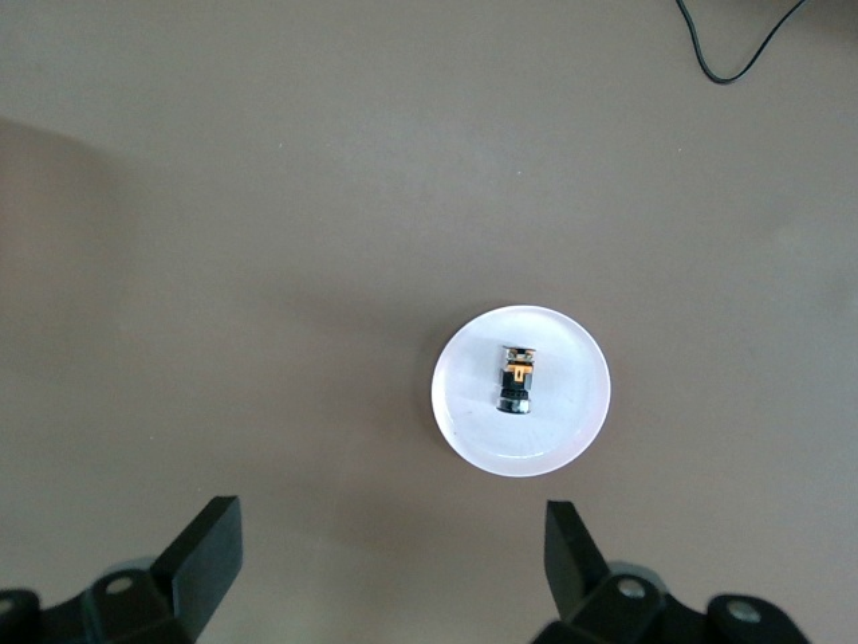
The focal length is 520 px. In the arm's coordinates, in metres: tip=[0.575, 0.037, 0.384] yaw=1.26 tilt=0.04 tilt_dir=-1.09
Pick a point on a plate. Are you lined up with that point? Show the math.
Plate: pixel (531, 443)
Where the gripper would land: (429, 327)
Gap right in the picture: about 0.109 m
Gap up in the picture: about -0.127 m
Picture right, in the arm's axes = (cos(yaw), sin(yaw)) = (cos(1.26), sin(1.26)) = (0.306, 0.952)
Picture up, in the arm's axes = (-sin(yaw), cos(yaw)) = (-0.952, 0.306)
Move = gap right * picture right + gap up * picture up = 0.109 * (0.306, 0.952) + (-0.127) * (-0.952, 0.306) = (0.154, 0.065) m
Target = tip + move = (0.575, 0.037) + (0.154, 0.065) = (0.729, 0.102) m
Distance to move = sqrt(0.154^2 + 0.065^2) = 0.167 m
Lined up (within 0.02 m)? 0.167 >= 0.02, so no
